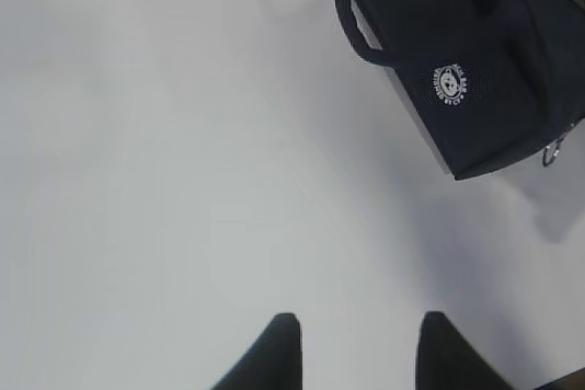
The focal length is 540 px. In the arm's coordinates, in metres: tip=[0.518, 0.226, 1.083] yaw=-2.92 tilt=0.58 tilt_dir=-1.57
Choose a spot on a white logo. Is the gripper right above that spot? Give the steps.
White logo: pixel (451, 83)
Where the gripper would land: (296, 330)
Gap right in the image ≈ 0.112 m
Gap up in the image ≈ 0.191 m
Image right, in the arm's axes = (cos(yaw), sin(yaw)) = (cos(-2.92), sin(-2.92)) = (-0.976, -0.220)
Image up, in the arm's axes = (-sin(yaw), cos(yaw)) = (0.220, -0.976)
Move = gap right · image right + gap up · image up = 0.112 · (-0.976, -0.220) + 0.191 · (0.220, -0.976) = (-0.067, -0.211) m
New position = tip + move = (0.518, 0.226) + (-0.067, -0.211) = (0.451, 0.015) m
Length of the move = √((-0.067)² + (-0.211)²) = 0.221 m
Lined up (within 0.02 m)? 0.221 ≥ 0.02, so no
